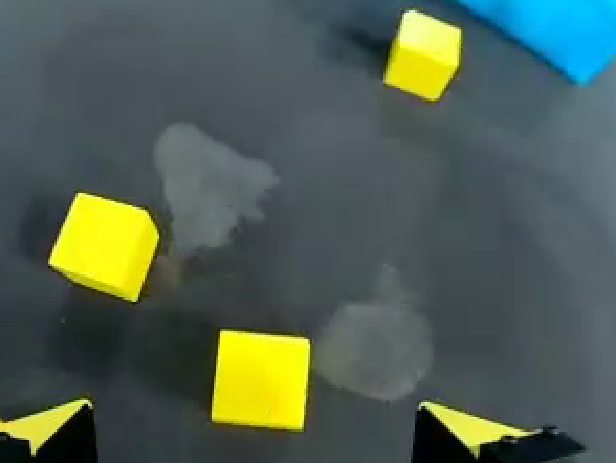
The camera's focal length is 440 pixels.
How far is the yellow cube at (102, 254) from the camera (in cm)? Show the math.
Actual span ~ 3.3 cm
Edge pixels: (90, 288), (121, 203)
Span in the image = sqrt((121 - 90)**2 + (288 - 203)**2) = 90 px
Distance from the camera = focal length * actual span / span in the image = 440 * 3.3 / 90 = 16.1 cm
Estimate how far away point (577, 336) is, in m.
0.177
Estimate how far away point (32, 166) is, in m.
0.195
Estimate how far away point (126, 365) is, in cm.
16.8
